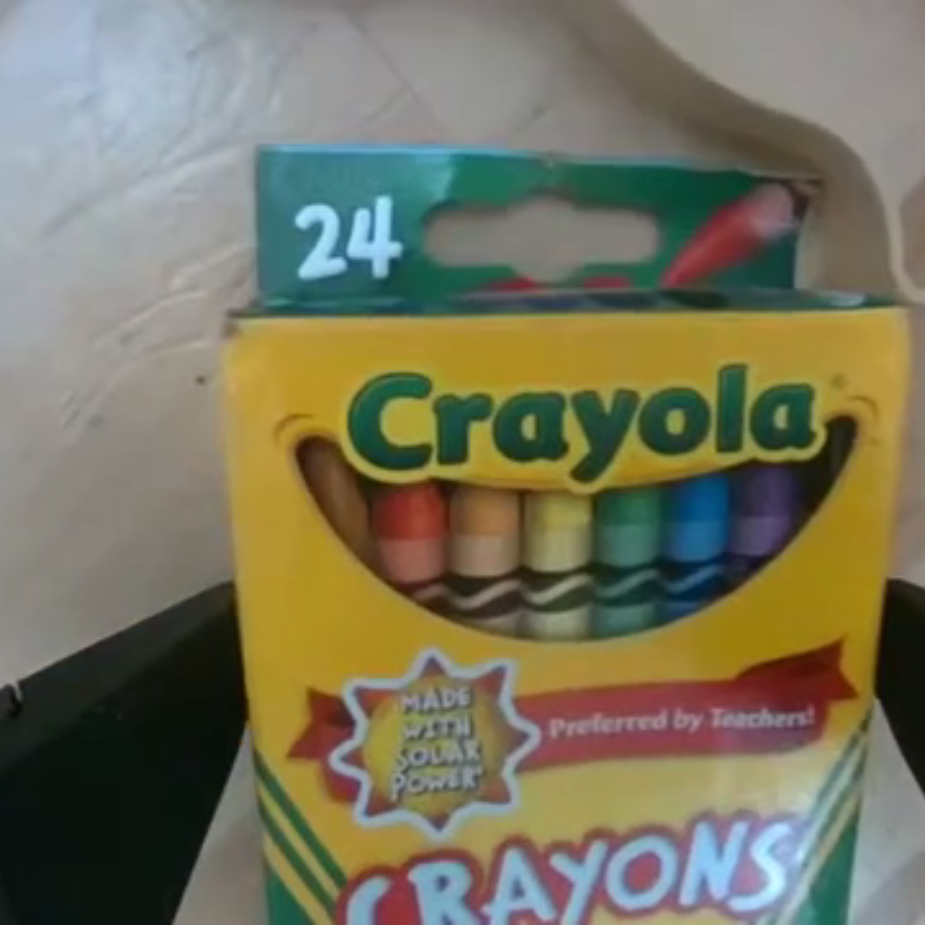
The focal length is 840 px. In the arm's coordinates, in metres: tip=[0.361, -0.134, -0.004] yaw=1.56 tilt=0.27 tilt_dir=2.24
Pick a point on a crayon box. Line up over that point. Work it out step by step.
Crayon box: at (561, 471)
Going straight down, the gripper lands at: (573, 615)
Error right in the picture ~ -0.009 m
Error up in the picture ~ 0.024 m
Picture right, in the arm's axes = (cos(yaw), sin(yaw)) = (cos(1.56), sin(1.56)) = (0.011, 1.000)
Picture up, in the arm's axes = (-sin(yaw), cos(yaw)) = (-1.000, 0.011)
Move = error right * picture right + error up * picture up = -0.009 * (0.011, 1.000) + 0.024 * (-1.000, 0.011) = (-0.024, -0.009) m
Target = tip + move = (0.361, -0.134) + (-0.024, -0.009) = (0.337, -0.143) m
Length of the move = sqrt((-0.024)**2 + (-0.009)**2) = 0.026 m
Lined up before moving (within 0.02 m)? 0.026 >= 0.02, so no
